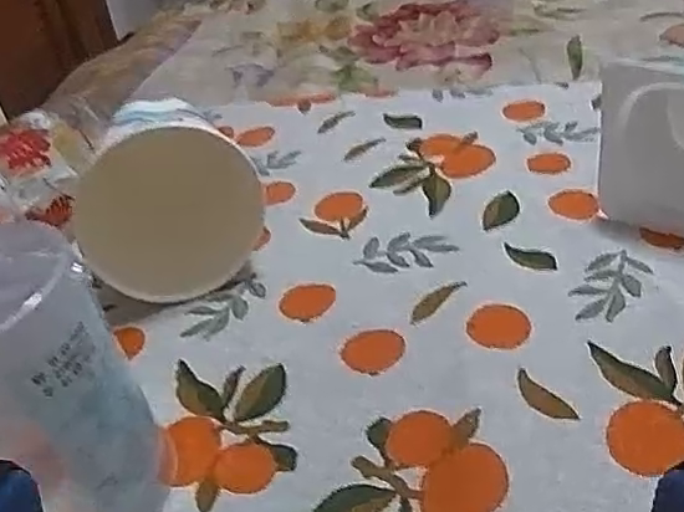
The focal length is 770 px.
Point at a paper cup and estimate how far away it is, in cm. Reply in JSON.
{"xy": [172, 218], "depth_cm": 27.6}
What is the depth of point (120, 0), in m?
2.270
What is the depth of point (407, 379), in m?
0.235
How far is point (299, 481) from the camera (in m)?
0.211
